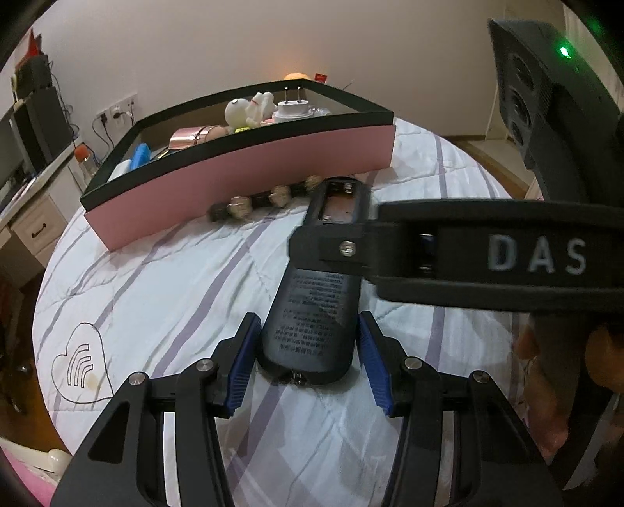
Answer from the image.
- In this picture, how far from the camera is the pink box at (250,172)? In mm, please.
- 172 mm
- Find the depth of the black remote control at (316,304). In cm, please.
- 11.0 cm
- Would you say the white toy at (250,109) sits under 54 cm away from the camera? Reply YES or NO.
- YES
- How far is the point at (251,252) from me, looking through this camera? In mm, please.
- 151 mm
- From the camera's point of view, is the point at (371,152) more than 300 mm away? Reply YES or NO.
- NO
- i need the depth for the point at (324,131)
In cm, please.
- 17.0 cm
